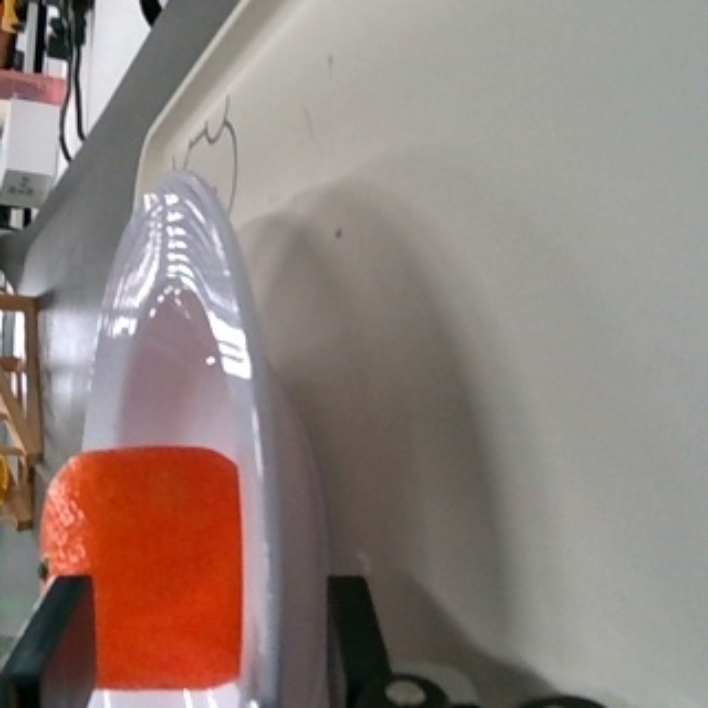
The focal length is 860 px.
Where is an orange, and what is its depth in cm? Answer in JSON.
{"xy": [140, 516], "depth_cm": 20.7}
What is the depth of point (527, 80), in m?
0.144
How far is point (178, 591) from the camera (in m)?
0.202
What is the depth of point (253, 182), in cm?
28.1
